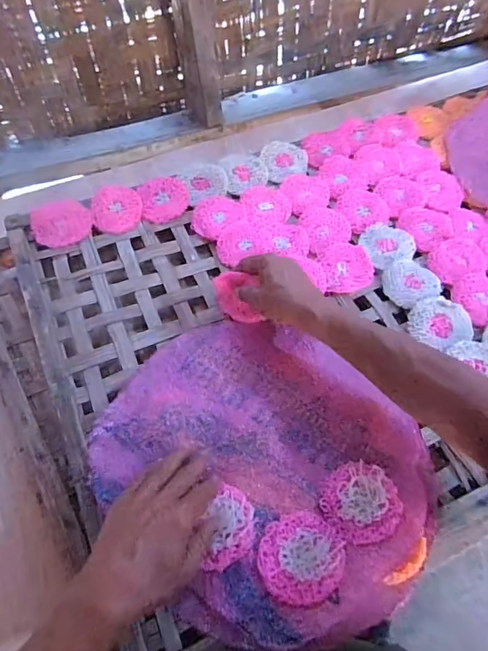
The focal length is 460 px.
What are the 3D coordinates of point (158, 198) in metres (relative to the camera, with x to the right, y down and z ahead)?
(-0.125, -0.185, 0.670)

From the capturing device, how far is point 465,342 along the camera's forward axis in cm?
56.3

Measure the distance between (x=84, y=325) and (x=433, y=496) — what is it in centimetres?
44.3

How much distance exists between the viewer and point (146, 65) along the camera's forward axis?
0.872m

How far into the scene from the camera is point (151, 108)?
945mm

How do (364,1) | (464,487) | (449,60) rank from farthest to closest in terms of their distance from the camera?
1. (449,60)
2. (364,1)
3. (464,487)

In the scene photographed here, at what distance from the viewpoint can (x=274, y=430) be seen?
508mm

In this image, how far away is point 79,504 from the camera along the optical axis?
457mm

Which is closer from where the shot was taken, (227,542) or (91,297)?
(227,542)

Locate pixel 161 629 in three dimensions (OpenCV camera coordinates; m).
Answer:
(-0.074, 0.271, 0.409)

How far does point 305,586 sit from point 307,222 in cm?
46.4

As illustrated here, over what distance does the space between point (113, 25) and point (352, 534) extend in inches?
34.52

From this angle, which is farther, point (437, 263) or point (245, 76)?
point (245, 76)

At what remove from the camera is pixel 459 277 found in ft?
2.022

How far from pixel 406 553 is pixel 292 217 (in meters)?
0.450

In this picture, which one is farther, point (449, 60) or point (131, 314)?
point (449, 60)

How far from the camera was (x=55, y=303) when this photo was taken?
58.1 cm

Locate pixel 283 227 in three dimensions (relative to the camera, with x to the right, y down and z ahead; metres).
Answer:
(0.057, -0.142, 0.662)

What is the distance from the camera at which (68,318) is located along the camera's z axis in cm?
57.0

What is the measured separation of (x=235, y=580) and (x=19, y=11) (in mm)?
864

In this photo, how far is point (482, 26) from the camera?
3.513 feet

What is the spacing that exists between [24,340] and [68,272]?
10.4 centimetres

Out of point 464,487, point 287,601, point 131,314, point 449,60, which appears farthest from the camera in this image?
point 449,60
